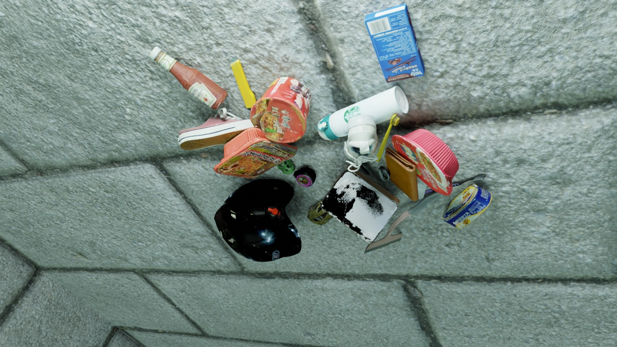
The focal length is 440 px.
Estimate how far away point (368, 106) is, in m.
1.016
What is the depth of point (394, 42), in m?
0.907
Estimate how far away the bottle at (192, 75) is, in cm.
110.8
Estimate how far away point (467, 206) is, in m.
1.155
